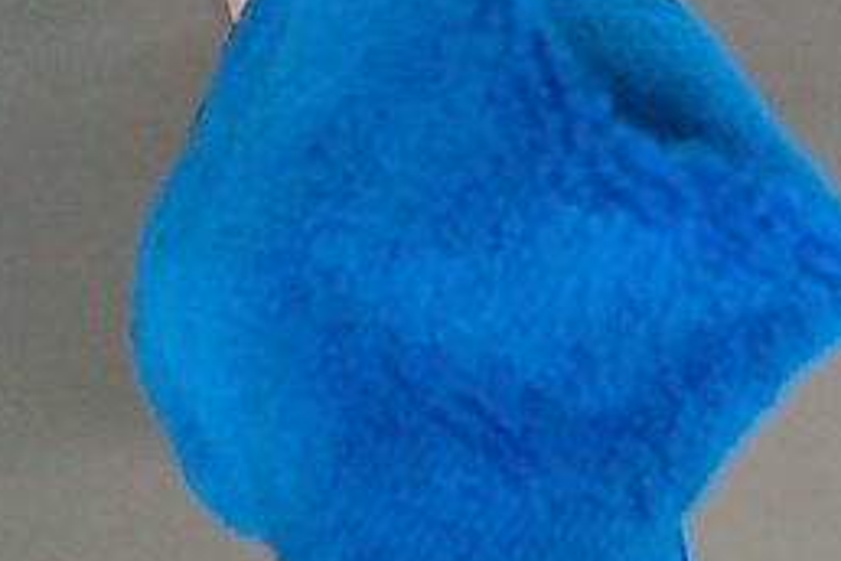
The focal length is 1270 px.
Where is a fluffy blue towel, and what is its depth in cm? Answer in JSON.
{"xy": [487, 256], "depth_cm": 13.1}
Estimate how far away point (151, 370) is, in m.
0.147
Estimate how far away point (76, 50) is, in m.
0.387
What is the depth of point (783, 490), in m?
0.458
